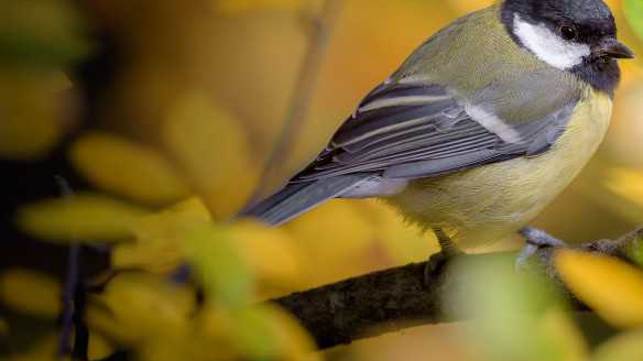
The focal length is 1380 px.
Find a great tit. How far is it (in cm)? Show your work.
Location: (476, 120)
Edges: (268, 222), (614, 34)
Size in pixels = sqrt((614 - 268)^2 + (222 - 34)^2) = 394 px
True size ≈ 12.0 cm
Depth = focal length * true size / size in pixels = 1380 * 12.0 / 394 = 42.0 cm
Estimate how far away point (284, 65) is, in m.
0.509
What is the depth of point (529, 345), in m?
0.316
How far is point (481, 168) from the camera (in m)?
0.418
